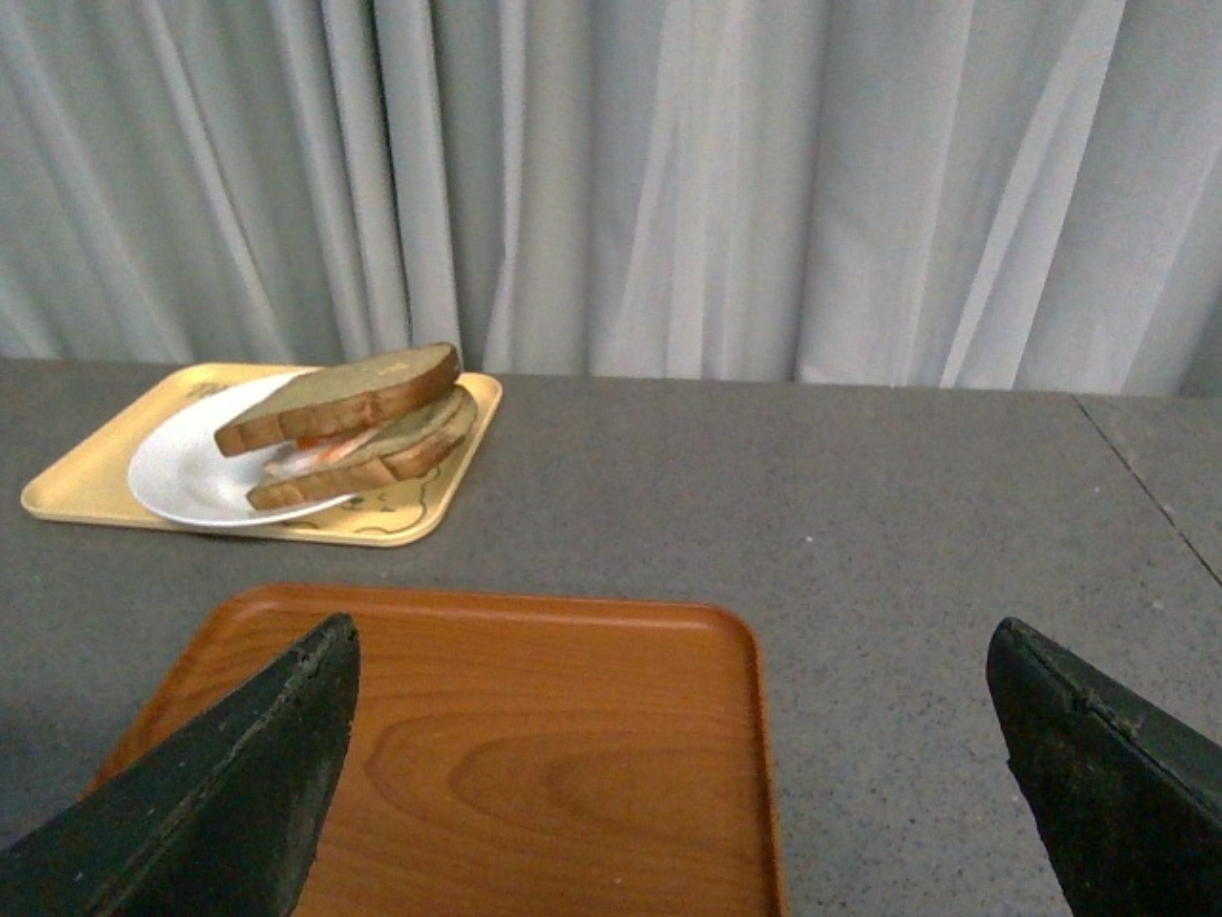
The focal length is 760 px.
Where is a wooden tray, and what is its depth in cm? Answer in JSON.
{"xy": [558, 755], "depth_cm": 36.0}
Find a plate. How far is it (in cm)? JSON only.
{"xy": [180, 476], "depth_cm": 53.7}
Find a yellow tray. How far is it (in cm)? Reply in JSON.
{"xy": [83, 488], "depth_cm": 55.7}
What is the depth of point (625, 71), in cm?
53.1
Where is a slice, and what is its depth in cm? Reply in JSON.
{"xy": [422, 438], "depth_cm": 47.1}
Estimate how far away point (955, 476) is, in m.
0.551
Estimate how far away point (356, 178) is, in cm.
60.4
